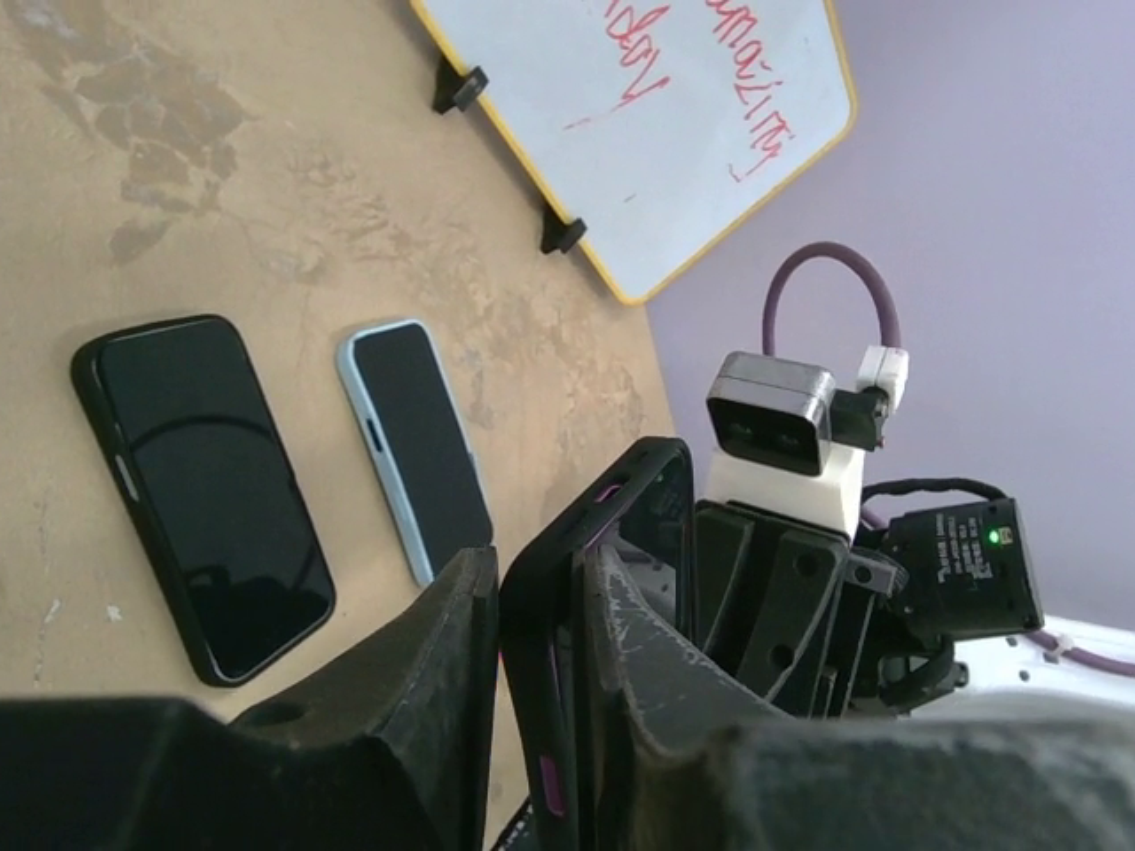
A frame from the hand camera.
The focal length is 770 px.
Q1. For my lab report, what is the width of the black phone located at (164,373)? In centimetres, please. Tell me briefly.
A1. Roughly 7.3 cm.

Q2. At what distance from the camera does the black case located at (86,359) appear? In centimetres, please. Answer in a sentence.
A2. I'd say 28.1 cm.

Q3. How long is the black phone located at (164,373) from one end to the other? In centimetres, please. Tell me briefly.
A3. 14.8 cm end to end.

